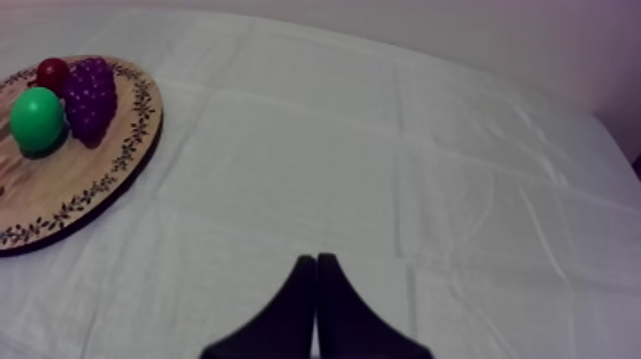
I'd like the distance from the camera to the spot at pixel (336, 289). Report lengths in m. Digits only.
0.090
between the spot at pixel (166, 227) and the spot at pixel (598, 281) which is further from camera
spot at pixel (598, 281)
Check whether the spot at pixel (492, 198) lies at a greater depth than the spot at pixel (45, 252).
yes
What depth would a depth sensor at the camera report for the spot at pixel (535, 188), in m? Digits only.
0.445
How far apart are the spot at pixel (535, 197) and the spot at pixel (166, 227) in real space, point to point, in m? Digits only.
0.431
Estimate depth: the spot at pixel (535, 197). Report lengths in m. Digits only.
0.434
